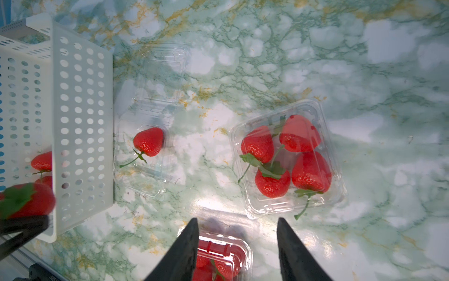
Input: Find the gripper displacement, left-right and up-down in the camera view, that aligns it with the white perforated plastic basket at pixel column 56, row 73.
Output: You'd go 24.0 centimetres left and 6.5 centimetres up.
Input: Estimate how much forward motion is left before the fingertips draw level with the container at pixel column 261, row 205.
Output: 8.7 centimetres from the fingertips.
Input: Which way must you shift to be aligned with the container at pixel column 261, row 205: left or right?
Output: Pretty sure it's right.
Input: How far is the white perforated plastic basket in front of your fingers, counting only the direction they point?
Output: It's 16.0 centimetres.
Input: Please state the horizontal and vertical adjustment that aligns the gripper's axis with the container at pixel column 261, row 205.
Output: It's 3.6 centimetres right and 8.0 centimetres down.
